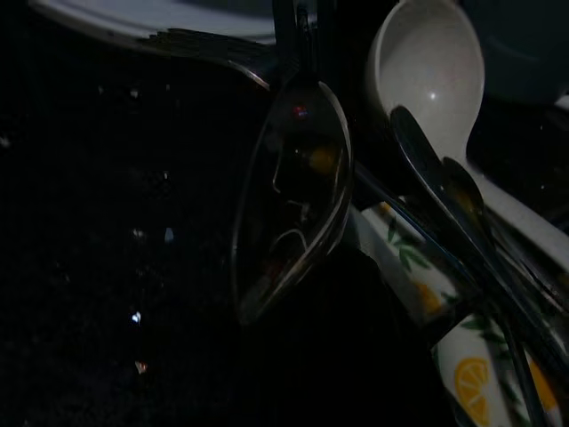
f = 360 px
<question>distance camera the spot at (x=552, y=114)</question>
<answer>264 millimetres</answer>
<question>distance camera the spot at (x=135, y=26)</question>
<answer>210 millimetres</answer>
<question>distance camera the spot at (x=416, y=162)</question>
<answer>124 millimetres</answer>
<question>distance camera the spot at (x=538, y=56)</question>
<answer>232 millimetres</answer>
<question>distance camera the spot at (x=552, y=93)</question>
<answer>249 millimetres</answer>
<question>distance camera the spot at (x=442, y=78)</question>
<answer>169 millimetres</answer>
